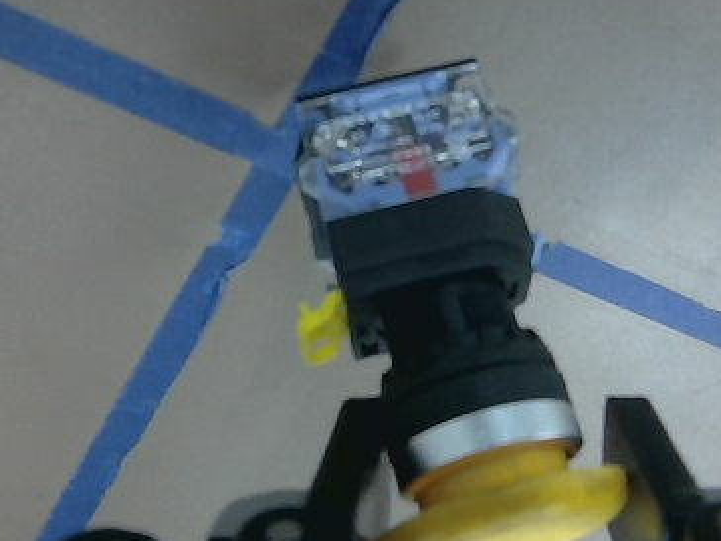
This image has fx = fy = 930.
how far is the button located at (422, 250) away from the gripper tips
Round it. 4 cm
